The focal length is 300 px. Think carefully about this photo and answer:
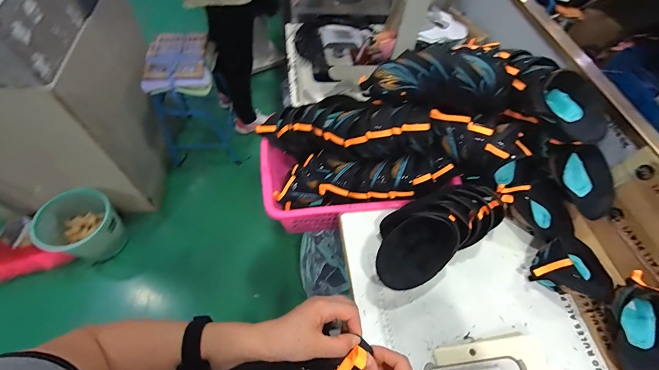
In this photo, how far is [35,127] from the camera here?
953 mm

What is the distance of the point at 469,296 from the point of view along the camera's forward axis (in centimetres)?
64.8

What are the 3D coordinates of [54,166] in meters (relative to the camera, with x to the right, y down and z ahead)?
(-1.037, -0.070, 1.122)

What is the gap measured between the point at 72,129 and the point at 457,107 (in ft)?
3.866

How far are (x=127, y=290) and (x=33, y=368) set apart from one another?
4.526 ft

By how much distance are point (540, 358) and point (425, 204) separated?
36.9 centimetres

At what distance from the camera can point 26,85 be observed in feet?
2.530

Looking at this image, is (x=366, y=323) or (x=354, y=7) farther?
(x=354, y=7)

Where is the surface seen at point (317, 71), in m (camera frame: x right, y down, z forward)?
(-0.050, -0.463, 1.214)

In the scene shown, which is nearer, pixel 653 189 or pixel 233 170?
pixel 653 189

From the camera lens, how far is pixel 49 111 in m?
0.888

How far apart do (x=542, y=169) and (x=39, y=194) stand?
176.3cm

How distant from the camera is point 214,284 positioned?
1.460 metres

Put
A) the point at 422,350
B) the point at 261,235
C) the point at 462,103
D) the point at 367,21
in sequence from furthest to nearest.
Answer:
the point at 261,235 > the point at 367,21 > the point at 462,103 > the point at 422,350

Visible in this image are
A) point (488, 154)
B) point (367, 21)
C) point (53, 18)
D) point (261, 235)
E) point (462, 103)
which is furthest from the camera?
point (261, 235)

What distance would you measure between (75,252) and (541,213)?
1551 mm

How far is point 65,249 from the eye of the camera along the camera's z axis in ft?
3.507

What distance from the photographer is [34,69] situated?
771mm

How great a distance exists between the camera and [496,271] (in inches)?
26.80

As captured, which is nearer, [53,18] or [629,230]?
[629,230]

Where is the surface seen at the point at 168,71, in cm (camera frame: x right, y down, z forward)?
(-64.9, -46.1, 120.2)

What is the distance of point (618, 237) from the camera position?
0.691m

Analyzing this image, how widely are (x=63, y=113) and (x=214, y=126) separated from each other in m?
0.794
